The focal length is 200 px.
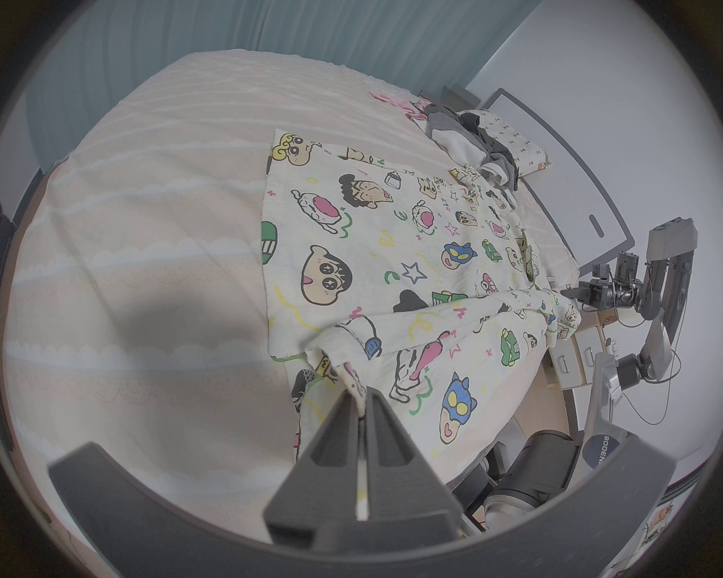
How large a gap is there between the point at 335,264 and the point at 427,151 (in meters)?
0.411

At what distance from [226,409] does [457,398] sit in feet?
0.513

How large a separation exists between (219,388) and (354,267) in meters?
0.127

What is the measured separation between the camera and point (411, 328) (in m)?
0.126

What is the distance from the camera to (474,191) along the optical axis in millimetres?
340

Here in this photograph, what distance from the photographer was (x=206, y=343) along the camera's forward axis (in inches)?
3.83

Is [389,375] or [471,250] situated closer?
[389,375]

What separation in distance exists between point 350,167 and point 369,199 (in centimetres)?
4.9

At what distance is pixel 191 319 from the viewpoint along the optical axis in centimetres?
9.8

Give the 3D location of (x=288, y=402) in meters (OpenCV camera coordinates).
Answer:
(-0.043, 0.068, 0.102)

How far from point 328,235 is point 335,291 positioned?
5.6 cm

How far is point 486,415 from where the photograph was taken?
151 mm

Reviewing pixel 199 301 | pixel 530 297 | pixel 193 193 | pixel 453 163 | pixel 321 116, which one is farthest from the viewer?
pixel 453 163

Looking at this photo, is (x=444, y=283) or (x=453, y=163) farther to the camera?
(x=453, y=163)

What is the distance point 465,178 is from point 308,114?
0.329 metres

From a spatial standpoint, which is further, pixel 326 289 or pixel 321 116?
pixel 321 116

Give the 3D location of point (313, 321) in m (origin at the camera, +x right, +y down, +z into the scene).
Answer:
(-0.029, 0.020, 0.118)

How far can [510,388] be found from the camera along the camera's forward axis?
17.9 cm

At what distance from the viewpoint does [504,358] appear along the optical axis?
0.172 m

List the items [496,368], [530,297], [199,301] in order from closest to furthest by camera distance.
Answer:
[199,301] < [496,368] < [530,297]

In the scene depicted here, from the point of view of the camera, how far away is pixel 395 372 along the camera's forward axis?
0.112m

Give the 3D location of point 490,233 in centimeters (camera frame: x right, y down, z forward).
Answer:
(24.2, -10.4, 31.6)

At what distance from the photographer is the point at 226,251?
0.125 metres
